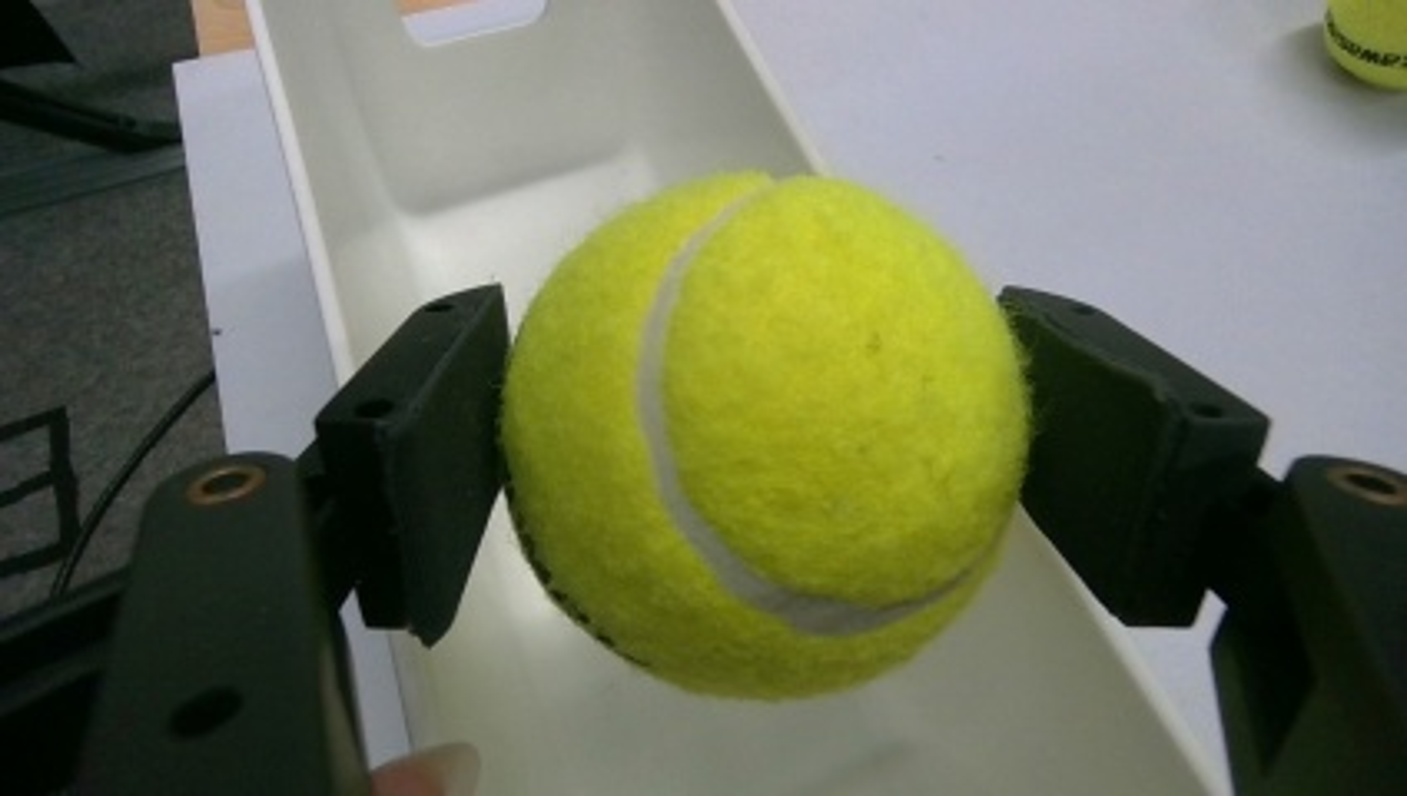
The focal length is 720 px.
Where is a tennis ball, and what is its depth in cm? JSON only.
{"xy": [764, 393], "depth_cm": 6.0}
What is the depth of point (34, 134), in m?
1.087
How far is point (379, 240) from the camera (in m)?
0.205
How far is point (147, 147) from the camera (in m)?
1.082
